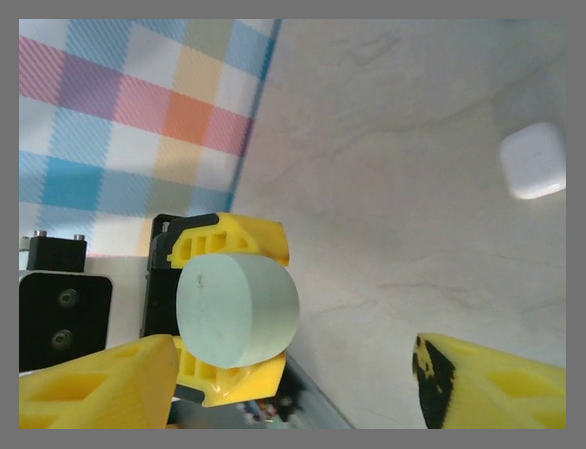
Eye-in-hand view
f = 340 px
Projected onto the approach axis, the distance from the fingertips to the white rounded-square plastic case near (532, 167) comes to 0.19 m.
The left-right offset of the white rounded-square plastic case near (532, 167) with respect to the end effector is 0.19 m to the right.
